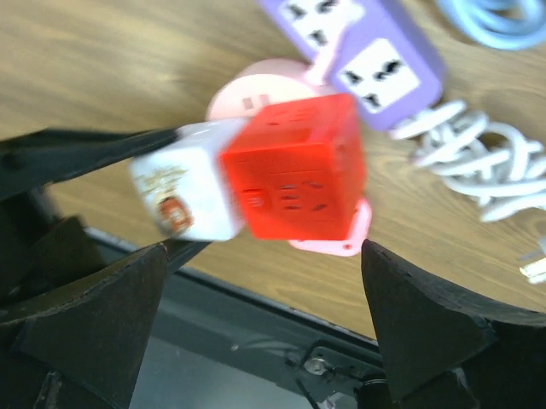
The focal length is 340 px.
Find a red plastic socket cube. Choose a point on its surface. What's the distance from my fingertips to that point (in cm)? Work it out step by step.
Where the fingertips would meet: pixel (262, 250), depth ≈ 14.9 cm
Red plastic socket cube: pixel (294, 164), depth ≈ 16.0 cm
Forward = object depth - fingertip depth = 16.0 - 14.9 = 1.1 cm
Right of the fingertips ≈ 1.5 cm
Down from the fingertips ≈ -4.0 cm
Total distance = sqrt(forward^2 + right^2 + down^2) = sqrt(1.1^2 + 1.5^2 + (-4.0)^2) = 4.4 cm
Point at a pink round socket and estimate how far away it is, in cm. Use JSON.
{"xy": [271, 81], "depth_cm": 20.3}
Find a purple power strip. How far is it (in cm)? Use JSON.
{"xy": [387, 64], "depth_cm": 18.4}
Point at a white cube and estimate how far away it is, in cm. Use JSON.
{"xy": [179, 179], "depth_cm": 17.8}
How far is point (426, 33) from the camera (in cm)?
21.1
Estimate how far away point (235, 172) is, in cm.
17.1
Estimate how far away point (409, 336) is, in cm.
9.4
